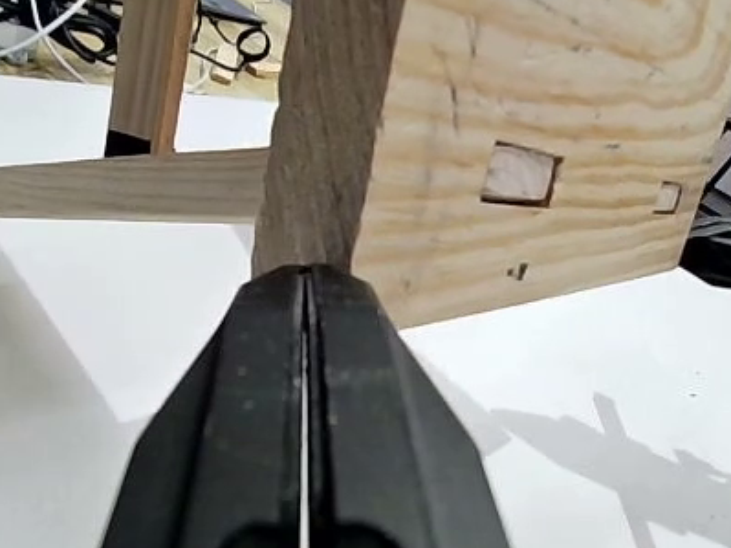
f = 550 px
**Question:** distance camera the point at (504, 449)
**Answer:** 30.8 centimeters

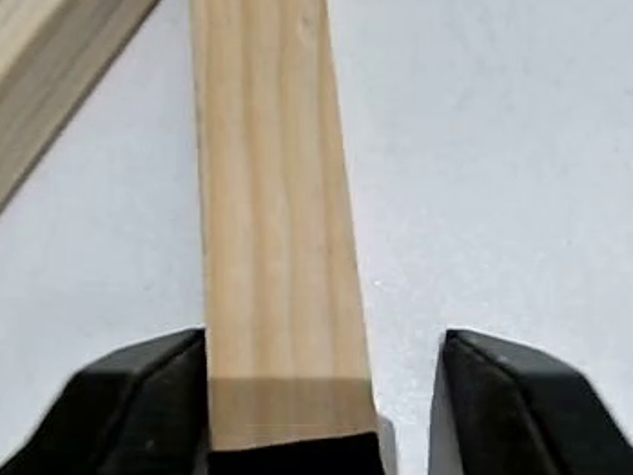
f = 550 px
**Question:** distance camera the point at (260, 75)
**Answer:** 10.8 centimeters

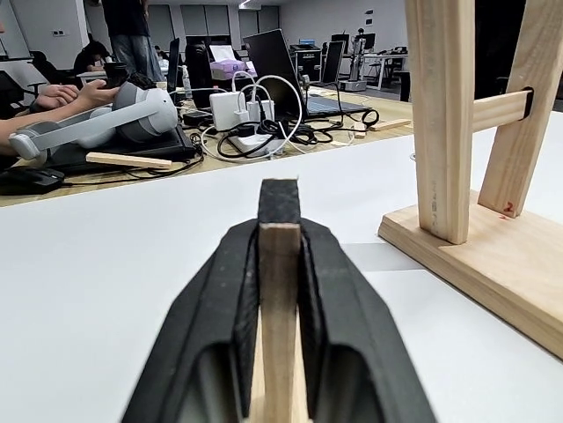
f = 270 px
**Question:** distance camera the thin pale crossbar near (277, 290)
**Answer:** 8.2 centimeters

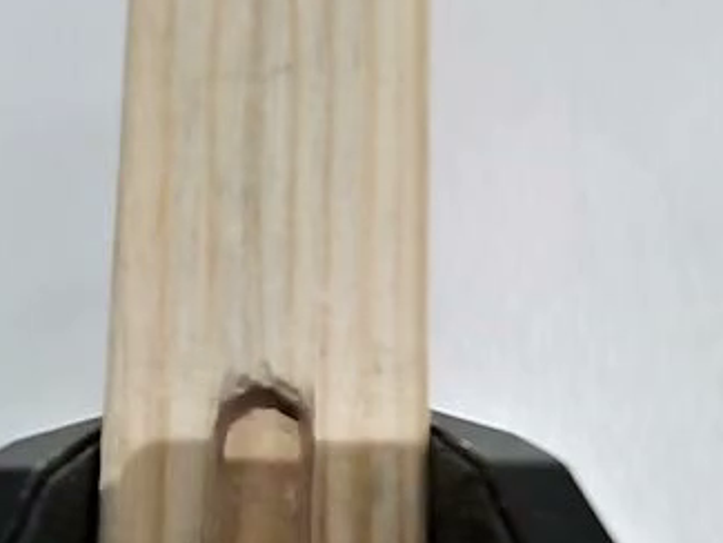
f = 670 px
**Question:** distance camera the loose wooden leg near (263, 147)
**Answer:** 9.3 centimeters

